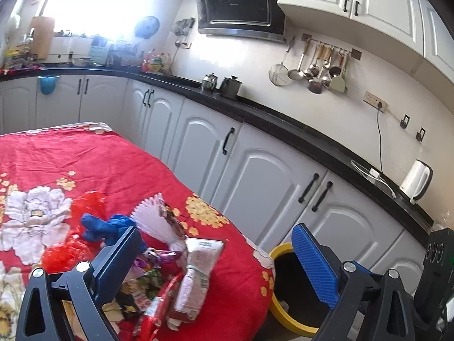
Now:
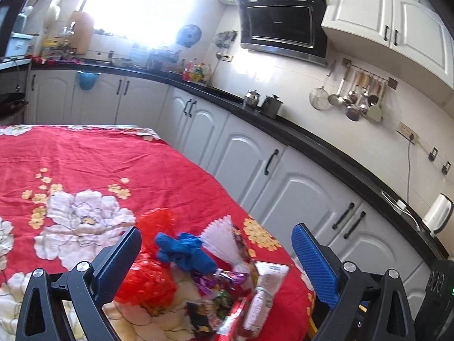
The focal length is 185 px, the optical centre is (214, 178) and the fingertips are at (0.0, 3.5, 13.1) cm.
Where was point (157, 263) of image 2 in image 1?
[84, 242]
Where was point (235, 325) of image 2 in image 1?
[162, 306]
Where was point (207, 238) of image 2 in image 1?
[139, 218]
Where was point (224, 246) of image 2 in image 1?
[156, 225]
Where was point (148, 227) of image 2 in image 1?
[79, 210]
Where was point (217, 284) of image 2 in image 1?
[148, 264]
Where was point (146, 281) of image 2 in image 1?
[70, 258]
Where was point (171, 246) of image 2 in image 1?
[96, 225]
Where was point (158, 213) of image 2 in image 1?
[89, 197]
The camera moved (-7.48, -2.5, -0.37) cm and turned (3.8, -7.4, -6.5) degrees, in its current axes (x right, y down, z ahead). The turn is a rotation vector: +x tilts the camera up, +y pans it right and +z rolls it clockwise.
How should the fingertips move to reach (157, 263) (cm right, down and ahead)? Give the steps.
Same point in image 1: (84, 242)
Lens distortion: too large to triangulate
Depth ≈ 18.8 cm
Right of the camera ≈ -6.5 cm
Down from the camera ≈ 9.7 cm
Offset = (right, down, depth) − fingertips = (-6.5, 9.7, 18.8) − (0.0, 3.5, 13.1) = (-6.5, 6.2, 5.7) cm
Between the fingers? no
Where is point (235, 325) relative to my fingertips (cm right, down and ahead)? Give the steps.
Same point in image 1: (162, 306)
Lens distortion: too large to triangulate
Depth ≈ 16.0 cm
Right of the camera ≈ 2.4 cm
Down from the camera ≈ 16.8 cm
Offset = (right, down, depth) − fingertips = (2.4, 16.8, 16.0) − (0.0, 3.5, 13.1) = (2.4, 13.3, 2.9) cm
Between the fingers? no
